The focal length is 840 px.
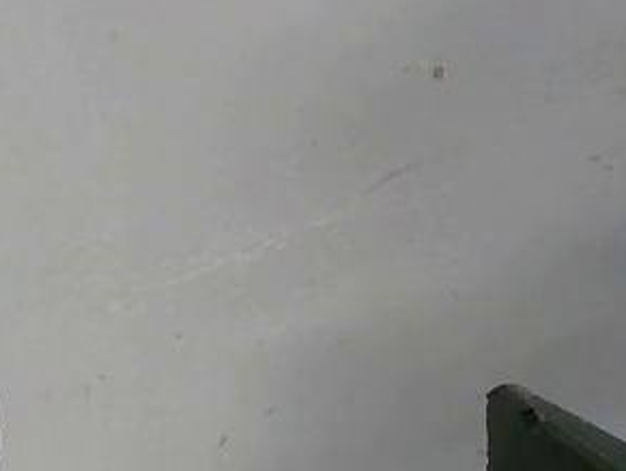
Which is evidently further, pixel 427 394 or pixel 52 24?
pixel 52 24

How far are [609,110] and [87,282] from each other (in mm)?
185

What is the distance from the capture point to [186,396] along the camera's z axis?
292mm

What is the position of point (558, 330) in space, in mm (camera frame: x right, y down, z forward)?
(79, 31, 276)

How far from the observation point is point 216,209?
0.29 meters

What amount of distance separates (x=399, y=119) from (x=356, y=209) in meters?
0.03

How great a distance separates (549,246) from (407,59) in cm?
7.7

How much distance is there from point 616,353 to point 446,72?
0.348ft

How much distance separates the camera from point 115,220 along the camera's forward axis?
29.9 centimetres

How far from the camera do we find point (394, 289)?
0.28 metres

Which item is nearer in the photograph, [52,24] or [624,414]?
[624,414]

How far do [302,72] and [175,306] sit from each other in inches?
3.61

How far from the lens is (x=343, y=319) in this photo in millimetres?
285

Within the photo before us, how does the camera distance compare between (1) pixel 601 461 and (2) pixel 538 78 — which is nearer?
(1) pixel 601 461

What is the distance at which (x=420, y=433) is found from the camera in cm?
28.0

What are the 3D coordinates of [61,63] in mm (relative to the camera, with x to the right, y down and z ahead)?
(-92, -62, 305)

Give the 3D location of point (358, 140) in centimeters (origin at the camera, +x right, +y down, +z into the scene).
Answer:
(1.5, -3.1, 28.8)

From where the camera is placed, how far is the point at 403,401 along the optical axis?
0.924 feet

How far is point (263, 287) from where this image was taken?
0.29 metres

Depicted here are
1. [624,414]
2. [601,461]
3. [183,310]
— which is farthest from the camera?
[183,310]

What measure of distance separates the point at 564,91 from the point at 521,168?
28mm

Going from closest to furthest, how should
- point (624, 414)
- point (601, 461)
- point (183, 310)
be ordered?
point (601, 461)
point (624, 414)
point (183, 310)

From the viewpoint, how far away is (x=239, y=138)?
294mm
